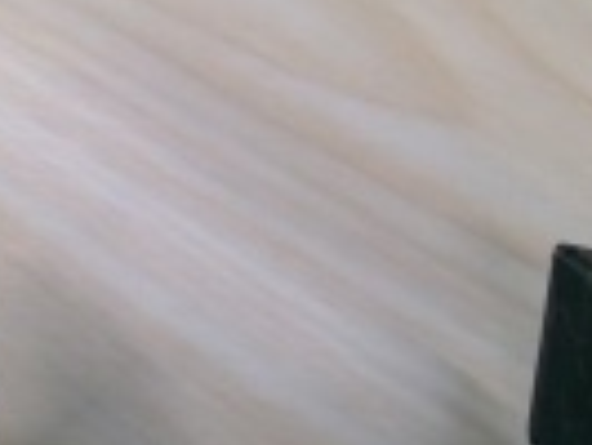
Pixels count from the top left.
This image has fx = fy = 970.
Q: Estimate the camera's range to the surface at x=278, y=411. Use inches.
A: 4.6 inches
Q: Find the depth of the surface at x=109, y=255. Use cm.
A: 12.3 centimetres
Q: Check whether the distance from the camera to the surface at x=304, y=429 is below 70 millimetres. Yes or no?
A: No
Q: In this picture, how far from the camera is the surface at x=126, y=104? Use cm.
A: 13.4 centimetres
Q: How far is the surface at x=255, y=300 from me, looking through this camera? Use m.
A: 0.123 metres
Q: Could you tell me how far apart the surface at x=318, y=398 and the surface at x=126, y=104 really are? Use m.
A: 0.049 metres
